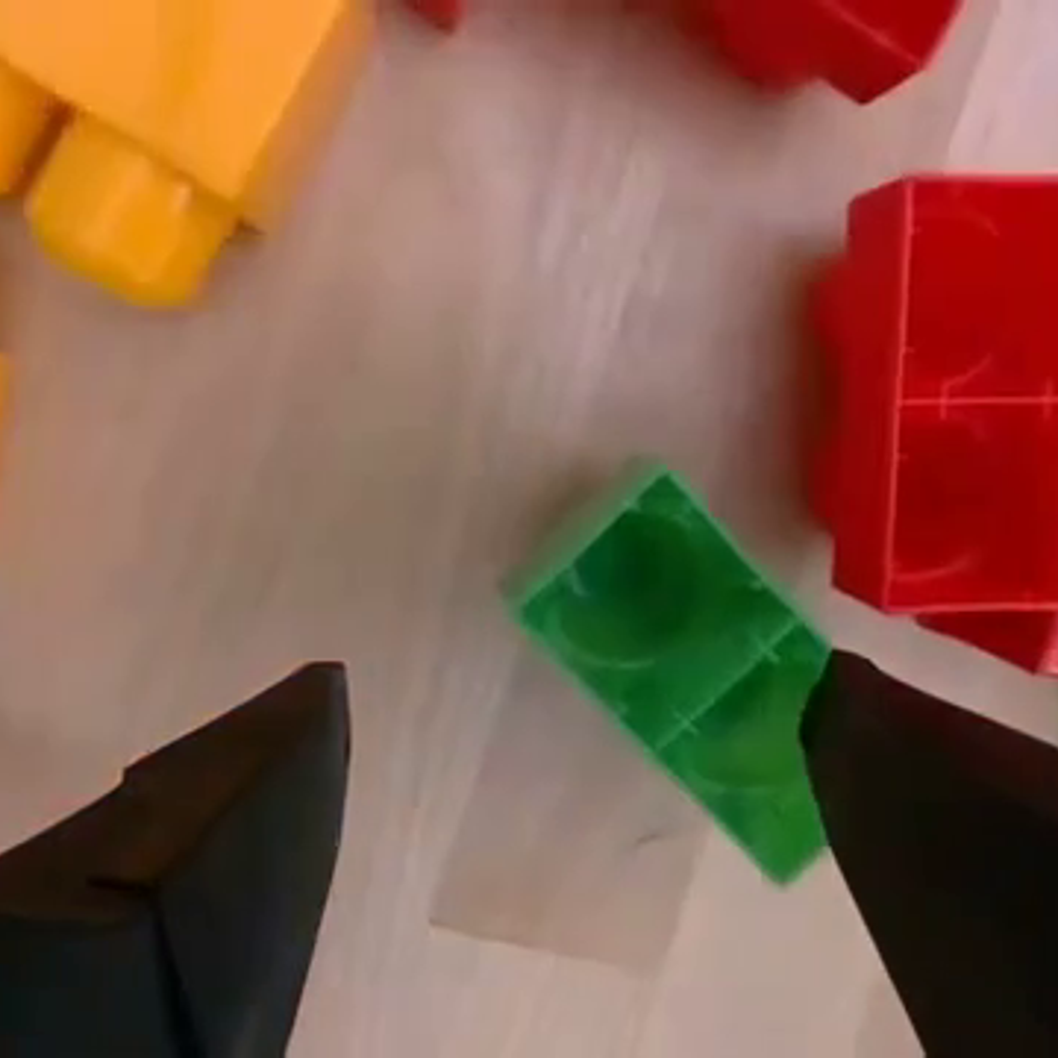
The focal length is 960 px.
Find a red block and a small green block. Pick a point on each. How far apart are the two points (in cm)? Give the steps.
Red block: at (980, 398), depth ≈ 14.5 cm
Small green block: at (671, 662), depth ≈ 14.8 cm
Difference in the image plane ≈ 6.2 cm
Depth difference = 14.8 - 14.5 = 0.3 cm
Distance = √(difference in the image plane² + depth difference²) = √(6.2² + 0.3²) = 6.2 cm
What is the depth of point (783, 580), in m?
0.184
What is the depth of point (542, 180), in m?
0.168
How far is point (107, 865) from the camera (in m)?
0.060
